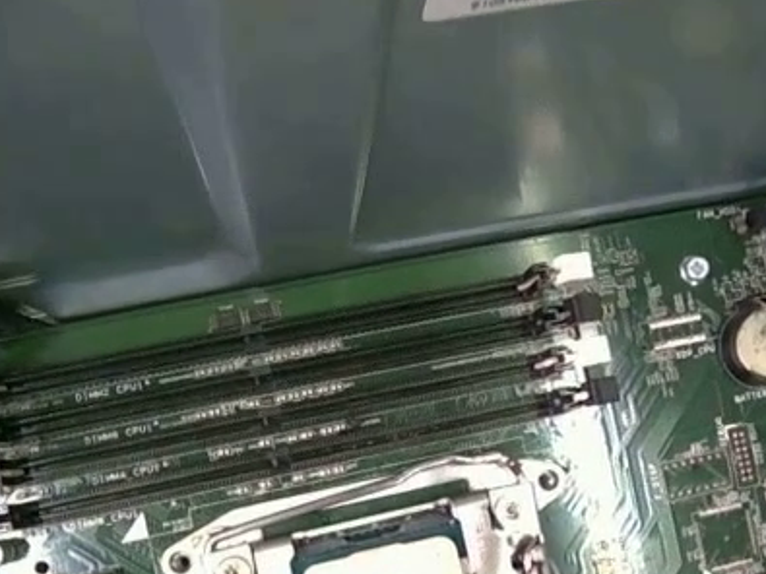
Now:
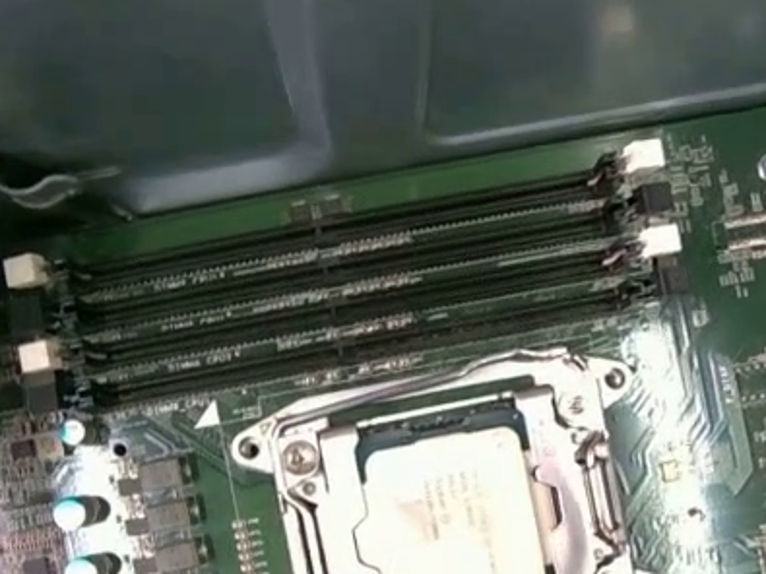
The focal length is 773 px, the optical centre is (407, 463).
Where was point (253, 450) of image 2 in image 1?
[184, 564]
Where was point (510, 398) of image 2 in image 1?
[447, 505]
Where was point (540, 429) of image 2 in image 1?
[476, 536]
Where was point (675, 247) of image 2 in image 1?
[605, 356]
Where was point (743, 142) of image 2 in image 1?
[666, 245]
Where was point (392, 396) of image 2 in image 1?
[328, 505]
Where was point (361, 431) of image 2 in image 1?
[296, 543]
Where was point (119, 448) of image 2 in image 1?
[40, 566]
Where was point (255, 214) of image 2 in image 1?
[180, 319]
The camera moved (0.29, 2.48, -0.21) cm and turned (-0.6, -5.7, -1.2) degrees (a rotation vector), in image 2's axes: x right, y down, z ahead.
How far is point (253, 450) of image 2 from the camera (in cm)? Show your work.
Same point in image 1: (184, 564)
Lens distortion: small
Without the rotation = (184, 564) rotated by (0.6, 5.7, 1.2) degrees = (264, 550)
Parallax in y = 550 - 450 = 100 px
Pixels from centre = 550 - 463 = 87 px
Depth = (focal length · move down - pixels from centre · move ahead) / parallax = (773 · 2.48 - 87 · (-0.21)) / 100 = (1917.04 - (-18.27)) / 100 = 1935.31 / 100 = 19.4 cm
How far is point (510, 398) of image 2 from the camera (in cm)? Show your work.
Same point in image 1: (447, 505)
Lens distortion: small
Without the rotation = (447, 505) rotated by (0.6, 5.7, 1.2) degrees = (524, 499)
Parallax in y = 499 - 398 = 101 px
Pixels from centre = 499 - 463 = 36 px
Depth = (focal length · move down - pixels from centre · move ahead) / parallax = (773 · 2.48 - 36 · (-0.21)) / 101 = (1917.04 - (-7.56)) / 101 = 1924.6 / 101 = 19.1 cm
